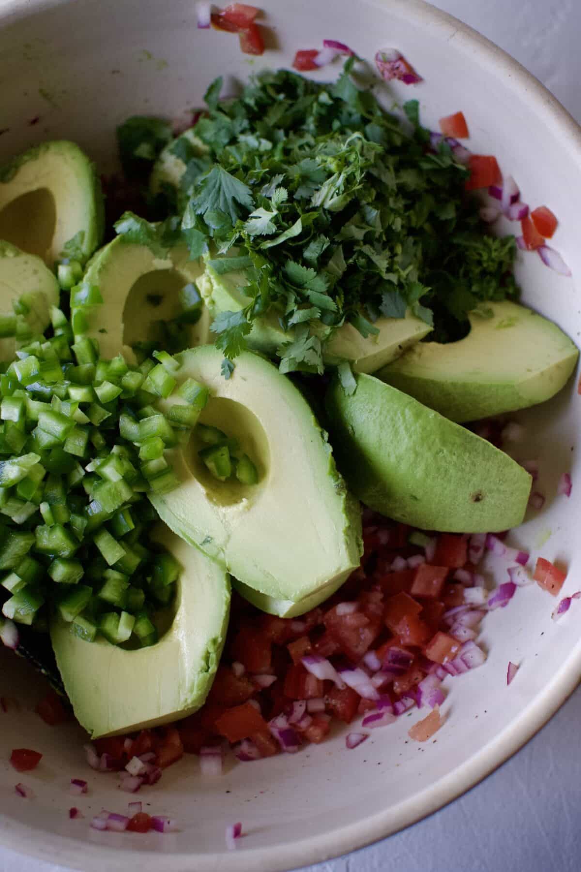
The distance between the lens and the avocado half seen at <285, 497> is 369 millimetres.
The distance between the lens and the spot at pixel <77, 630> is 386 millimetres.
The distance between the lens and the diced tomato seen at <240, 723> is 403 millimetres.
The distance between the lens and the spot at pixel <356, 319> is 384 millimetres.
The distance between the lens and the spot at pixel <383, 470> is 378 millimetres.
